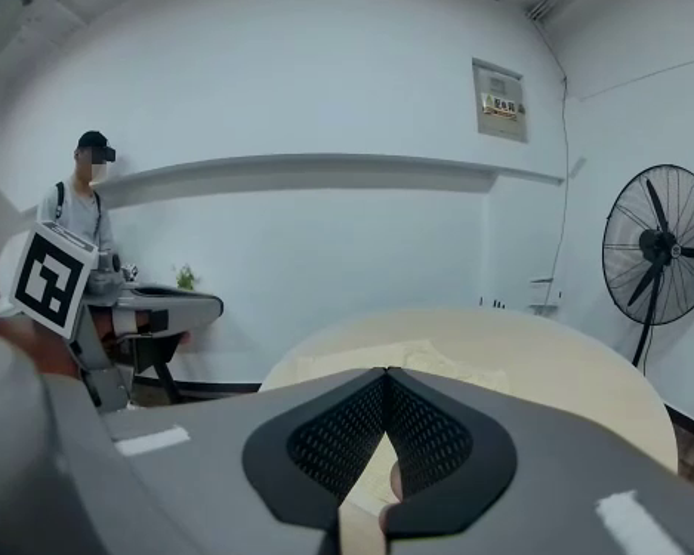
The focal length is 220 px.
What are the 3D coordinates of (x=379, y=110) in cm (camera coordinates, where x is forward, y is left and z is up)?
(93.1, -13.1, 82.9)

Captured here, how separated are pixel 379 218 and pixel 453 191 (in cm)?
48.8

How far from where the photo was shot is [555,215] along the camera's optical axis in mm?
1105

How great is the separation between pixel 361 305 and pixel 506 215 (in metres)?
1.080

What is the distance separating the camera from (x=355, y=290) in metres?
1.281

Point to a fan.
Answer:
(662,247)

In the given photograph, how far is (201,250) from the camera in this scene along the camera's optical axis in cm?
119.3

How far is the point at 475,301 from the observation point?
52.87 inches

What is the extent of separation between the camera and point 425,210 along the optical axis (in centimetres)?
119.0

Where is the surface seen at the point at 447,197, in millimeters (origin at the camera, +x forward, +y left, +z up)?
(1176, -585, 475)

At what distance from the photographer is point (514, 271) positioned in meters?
1.224

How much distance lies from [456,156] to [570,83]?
1286 mm

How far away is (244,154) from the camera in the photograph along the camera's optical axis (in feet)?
3.149

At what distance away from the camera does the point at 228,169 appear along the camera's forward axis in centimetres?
109.2

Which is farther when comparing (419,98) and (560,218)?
(560,218)

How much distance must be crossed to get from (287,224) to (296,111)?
1.862ft

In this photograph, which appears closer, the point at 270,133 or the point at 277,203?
the point at 270,133
